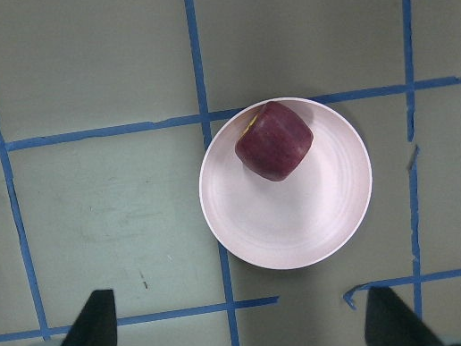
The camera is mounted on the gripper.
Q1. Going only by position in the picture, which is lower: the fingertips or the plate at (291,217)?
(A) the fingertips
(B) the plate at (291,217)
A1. (A)

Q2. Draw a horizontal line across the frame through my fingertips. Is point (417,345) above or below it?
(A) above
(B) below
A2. (B)

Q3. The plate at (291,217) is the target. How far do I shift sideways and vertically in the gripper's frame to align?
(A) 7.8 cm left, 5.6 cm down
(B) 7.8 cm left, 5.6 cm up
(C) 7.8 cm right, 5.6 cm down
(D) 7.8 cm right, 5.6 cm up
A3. (C)

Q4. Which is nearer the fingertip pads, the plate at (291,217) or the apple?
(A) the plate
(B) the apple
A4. (B)

